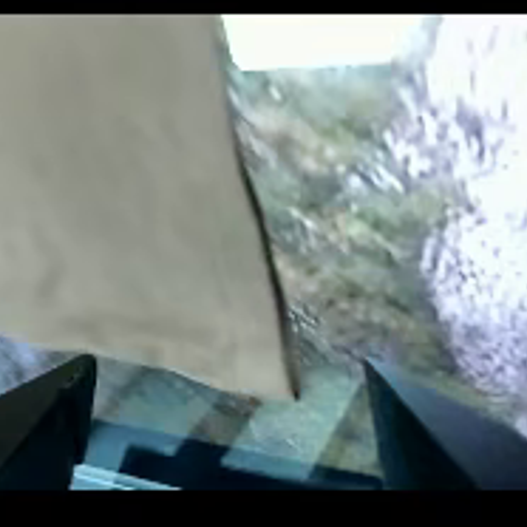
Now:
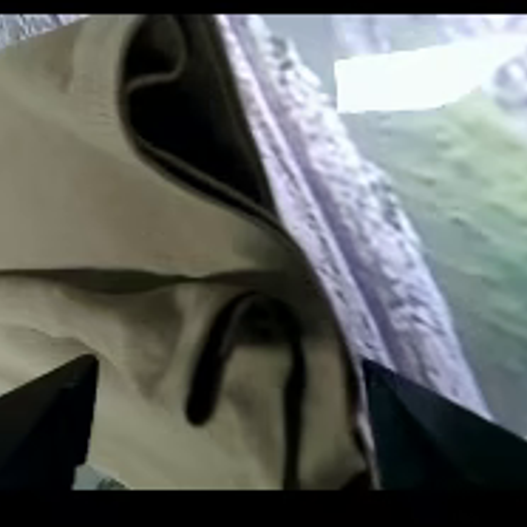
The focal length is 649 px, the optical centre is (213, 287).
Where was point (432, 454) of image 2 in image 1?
on the gripper
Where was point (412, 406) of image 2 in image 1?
on the gripper
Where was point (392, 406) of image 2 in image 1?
on the gripper
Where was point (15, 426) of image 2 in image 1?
on the gripper
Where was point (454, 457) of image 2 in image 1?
on the gripper
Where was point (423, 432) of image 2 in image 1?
on the gripper
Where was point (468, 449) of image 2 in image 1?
on the gripper
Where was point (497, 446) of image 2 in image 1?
on the gripper
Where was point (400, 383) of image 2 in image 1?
on the gripper
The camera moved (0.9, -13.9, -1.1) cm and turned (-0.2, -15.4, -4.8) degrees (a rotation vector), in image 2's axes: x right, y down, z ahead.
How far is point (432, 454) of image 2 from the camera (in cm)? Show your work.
In image 1: it moves with the camera, so can't triangulate
Estimated depth ≈ 13.3 cm
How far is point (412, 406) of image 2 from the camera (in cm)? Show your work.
In image 1: it moves with the camera, so can't triangulate
Estimated depth ≈ 14.7 cm
